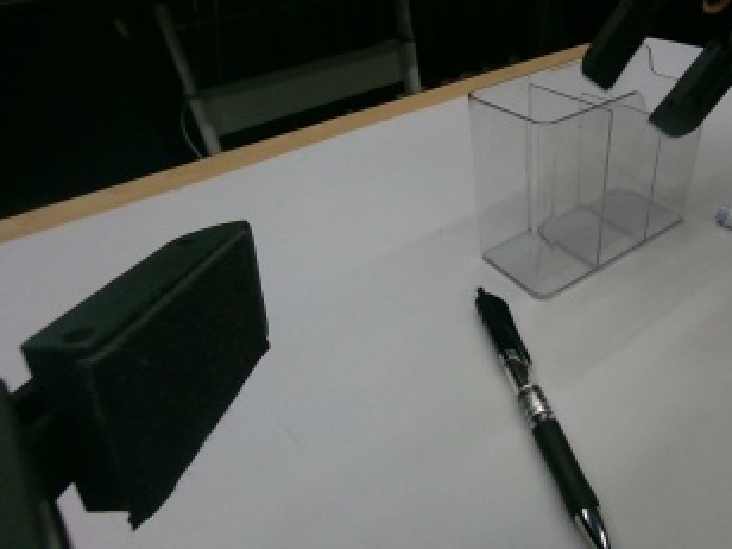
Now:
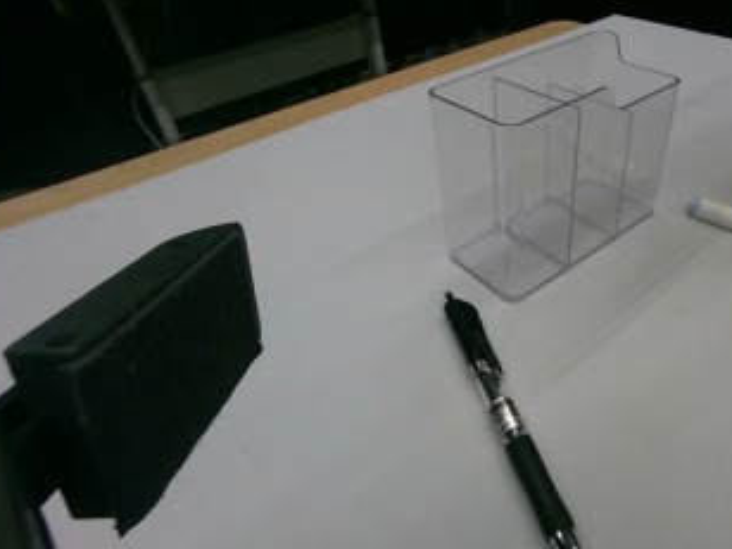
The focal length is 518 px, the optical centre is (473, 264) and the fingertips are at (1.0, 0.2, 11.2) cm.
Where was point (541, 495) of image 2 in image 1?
[567, 475]
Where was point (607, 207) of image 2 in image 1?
[636, 214]
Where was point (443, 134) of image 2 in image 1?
[480, 134]
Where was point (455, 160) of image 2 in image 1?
[490, 160]
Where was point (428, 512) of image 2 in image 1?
[456, 488]
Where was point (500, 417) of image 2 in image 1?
[528, 402]
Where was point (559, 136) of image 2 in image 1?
[591, 137]
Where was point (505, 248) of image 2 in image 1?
[536, 249]
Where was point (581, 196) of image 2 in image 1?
[611, 202]
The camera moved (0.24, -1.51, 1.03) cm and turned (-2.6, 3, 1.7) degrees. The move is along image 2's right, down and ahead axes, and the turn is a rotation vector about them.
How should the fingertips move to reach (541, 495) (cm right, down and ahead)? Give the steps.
Same point in image 1: (567, 475)
Lens distortion: small
With the camera's turn undone = (567, 475) rotated by (2.6, -3, -1.7) degrees = (544, 444)
Parallax in y = 444 − 495 = -51 px
Pixels from centre = 444 − 264 = 180 px
Depth = (focal length × move down − pixels from centre × move ahead) ÷ parallax = (518 × (-1.51) − 180 × 1.03) ÷ (-51) = (-782.18 − 185.4) ÷ (-51) = -967.58 ÷ (-51) = 19.0 cm
Right of the camera = (x − centre x) × depth ÷ focal length = (541 − 473) × 19.0 ÷ 518 = 2.5 cm
Down from the camera = (y − centre y) × depth ÷ focal length = (495 − 264) × 19.0 ÷ 518 = 8.5 cm
Offset = (right, down, depth) − fingertips = (2.5, 8.5, 19.0) − (1.0, 0.2, 11.2) = (1.5, 8.3, 7.8) cm
Between the fingers? no
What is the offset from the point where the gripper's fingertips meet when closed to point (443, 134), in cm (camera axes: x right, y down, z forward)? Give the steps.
Same point in image 1: (480, 134)
Lens distortion: small
With the camera's turn undone = (480, 134) rotated by (2.6, -3, -1.7) degrees = (449, 109)
Parallax in y = 109 − 134 = -25 px
Pixels from centre = 109 − 264 = -155 px
Depth = (focal length × move down − pixels from centre × move ahead) ÷ parallax = (518 × (-1.51) − (-155) × 1.03) ÷ (-25) = (-782.18 − (-159.65)) ÷ (-25) = -622.53 ÷ (-25) = 24.9 cm
Right of the camera = (x − centre x) × depth ÷ focal length = (443 − 473) × 24.9 ÷ 518 = -1.4 cm
Down from the camera = (y − centre y) × depth ÷ focal length = (134 − 264) × 24.9 ÷ 518 = -6.2 cm
Offset = (right, down, depth) − fingertips = (-1.4, -6.2, 24.9) − (1.0, 0.2, 11.2) = (-2.4, -6.4, 13.7) cm
Between the fingers? no
